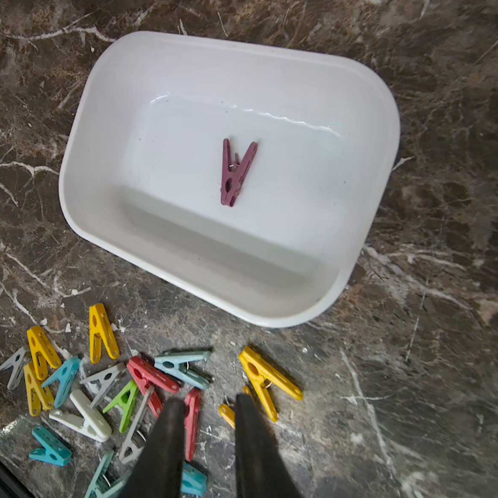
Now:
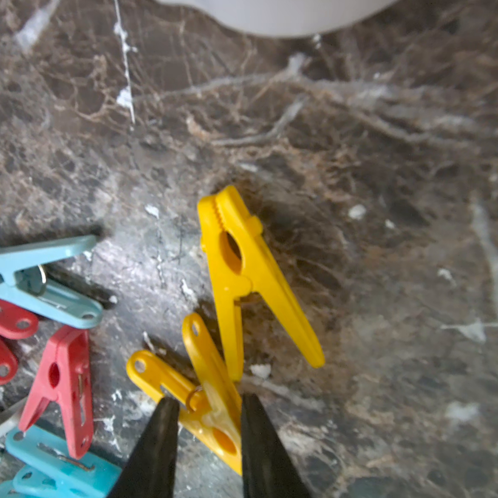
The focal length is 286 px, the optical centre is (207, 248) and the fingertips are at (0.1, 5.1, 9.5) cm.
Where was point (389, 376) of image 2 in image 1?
[325, 419]
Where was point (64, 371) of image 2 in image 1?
[191, 410]
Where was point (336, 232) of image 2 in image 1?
[298, 357]
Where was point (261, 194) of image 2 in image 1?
[272, 341]
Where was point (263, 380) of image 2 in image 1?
[275, 420]
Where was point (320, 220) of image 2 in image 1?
[292, 352]
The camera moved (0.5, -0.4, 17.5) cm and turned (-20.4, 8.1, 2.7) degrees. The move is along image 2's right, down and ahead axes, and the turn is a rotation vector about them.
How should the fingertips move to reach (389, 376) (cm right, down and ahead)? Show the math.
Same point in image 1: (325, 419)
Lens distortion: small
Corrected for the turn = (325, 419) rotated by (20.4, -8.1, -2.7) degrees = (273, 293)
Disparity in x = 273 - 389 = -116 px
Pixels from centre = 273 - 207 = 66 px
Depth = (focal length * move right - pixels from centre * move ahead) / disparity = (286 * 0.5 - 66 * 17.5) / (-116) = (143 - 1155) / (-116) = -1012 / (-116) = 8.7 cm
Right of the camera ≈ 5.5 cm
Down from the camera ≈ 3.7 cm
From the fingertips = (right, down, depth) - fingertips = (5.5, 3.7, 8.7) - (0.1, 5.1, 9.5) = (5.4, -1.4, -0.8) cm
Would closing now pinch that exact spot? no
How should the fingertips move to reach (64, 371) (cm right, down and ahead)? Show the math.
Same point in image 1: (191, 410)
Lens distortion: small
Corrected for the turn = (191, 410) rotated by (20.4, -8.1, -2.7) degrees = (159, 297)
Disparity in x = 159 - 64 = 95 px
Pixels from centre = 159 - 207 = -48 px
Depth = (focal length * move right - pixels from centre * move ahead) / disparity = (286 * 0.5 - (-48) * 17.5) / 95 = (143 - (-840)) / 95 = 983 / 95 = 10.3 cm
Right of the camera ≈ -5.2 cm
Down from the camera ≈ 4.1 cm
From the fingertips = (right, down, depth) - fingertips = (-5.2, 4.1, 10.3) - (0.1, 5.1, 9.5) = (-5.3, -1.0, 0.8) cm
Would closing now pinch that exact spot? no
